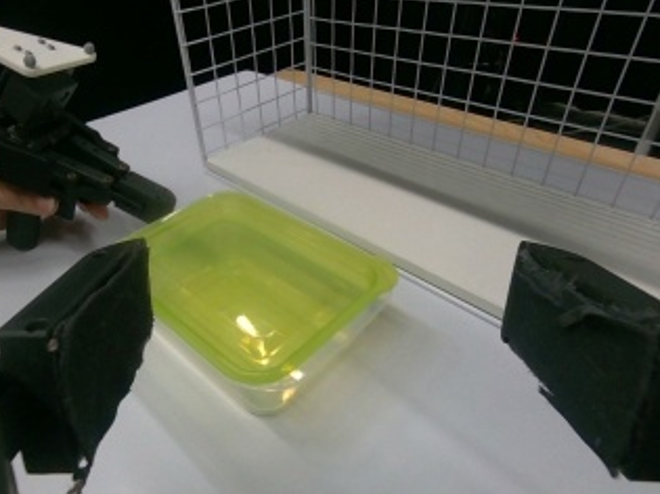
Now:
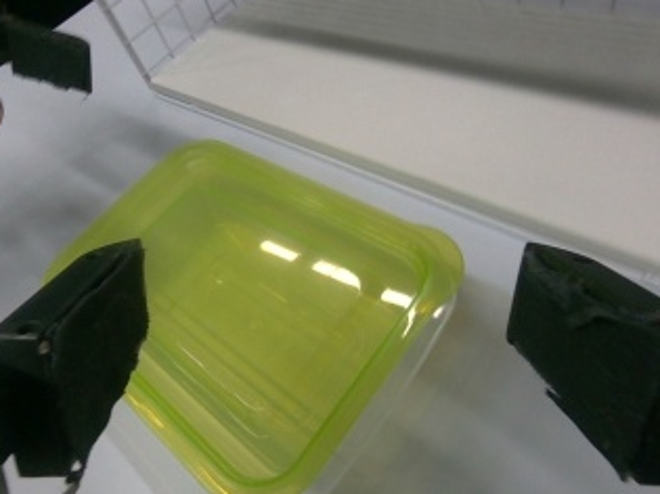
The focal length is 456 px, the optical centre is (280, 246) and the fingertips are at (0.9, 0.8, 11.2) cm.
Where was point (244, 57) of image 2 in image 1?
[282, 159]
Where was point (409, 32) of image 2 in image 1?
[405, 169]
